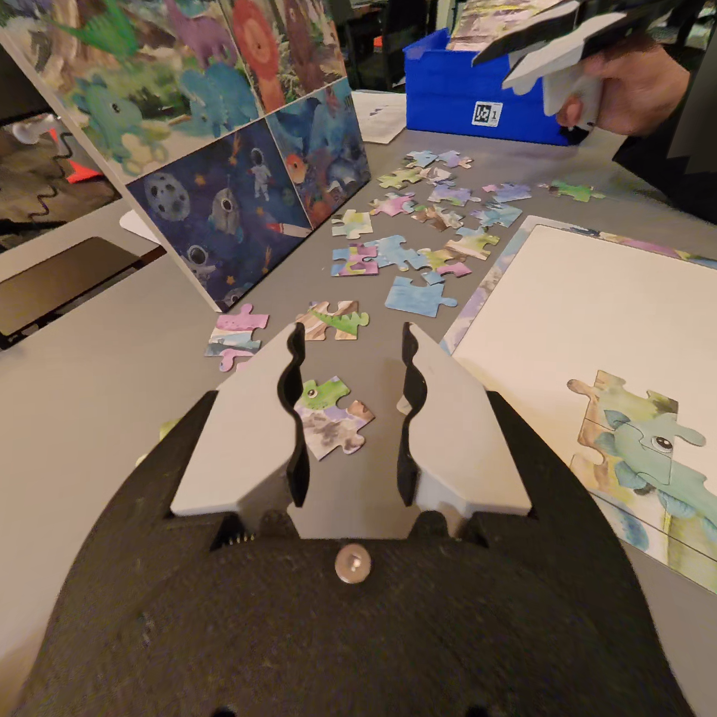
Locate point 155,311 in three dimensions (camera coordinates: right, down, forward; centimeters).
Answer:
(-19.0, -4.4, 28.2)

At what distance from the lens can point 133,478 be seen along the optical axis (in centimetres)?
6.7

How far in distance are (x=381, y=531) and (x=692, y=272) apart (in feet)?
1.18

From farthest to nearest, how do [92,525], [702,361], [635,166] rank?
[635,166] > [702,361] > [92,525]

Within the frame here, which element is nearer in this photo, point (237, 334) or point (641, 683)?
point (641, 683)

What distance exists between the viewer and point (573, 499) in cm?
6.4

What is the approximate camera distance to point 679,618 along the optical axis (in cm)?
13.8

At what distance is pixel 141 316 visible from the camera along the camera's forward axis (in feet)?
0.91

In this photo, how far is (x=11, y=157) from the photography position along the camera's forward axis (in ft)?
8.46

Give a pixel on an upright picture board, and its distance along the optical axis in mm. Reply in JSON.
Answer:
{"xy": [217, 163], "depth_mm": 248}

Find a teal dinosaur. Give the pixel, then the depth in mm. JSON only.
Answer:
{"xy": [640, 450], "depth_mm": 184}

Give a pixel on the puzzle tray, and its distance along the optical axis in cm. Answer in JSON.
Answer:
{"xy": [582, 302], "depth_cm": 26.1}

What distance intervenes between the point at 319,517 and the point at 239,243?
0.781 feet

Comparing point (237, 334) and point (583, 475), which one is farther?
point (237, 334)

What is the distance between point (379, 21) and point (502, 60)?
8.137 ft

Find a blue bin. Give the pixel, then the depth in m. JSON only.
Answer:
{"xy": [465, 89], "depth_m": 0.462}

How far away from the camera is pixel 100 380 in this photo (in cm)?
23.6

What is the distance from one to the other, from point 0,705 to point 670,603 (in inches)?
12.03

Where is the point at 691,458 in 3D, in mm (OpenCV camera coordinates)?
(198, 60, 179)

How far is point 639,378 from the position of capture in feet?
0.70

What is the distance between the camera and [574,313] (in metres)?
0.26
